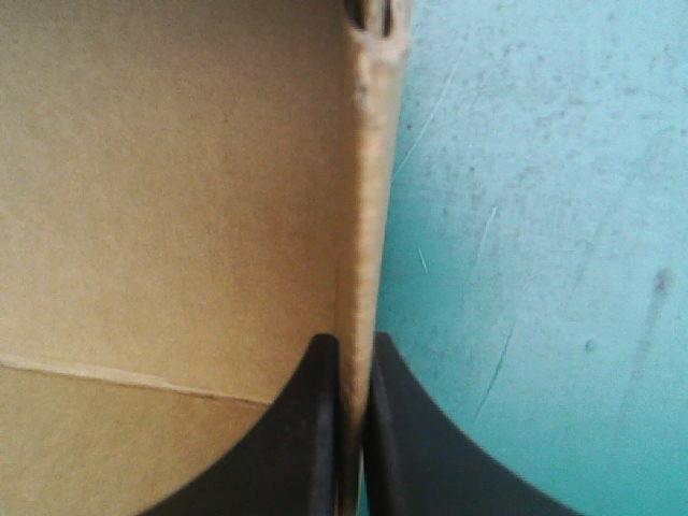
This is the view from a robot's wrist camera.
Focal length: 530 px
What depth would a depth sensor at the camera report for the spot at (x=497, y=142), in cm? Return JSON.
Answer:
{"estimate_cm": 21.6}
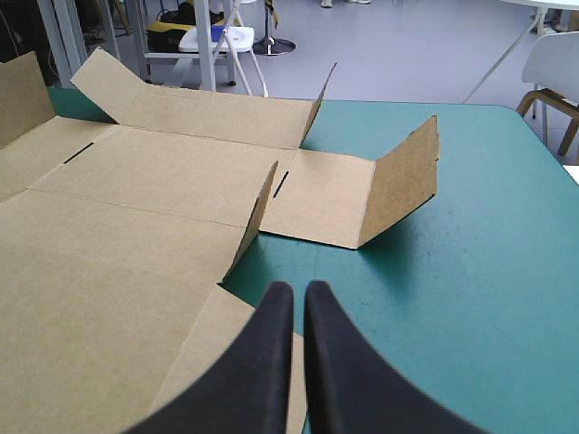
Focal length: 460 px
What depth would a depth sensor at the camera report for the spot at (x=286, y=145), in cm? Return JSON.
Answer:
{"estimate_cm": 62.6}
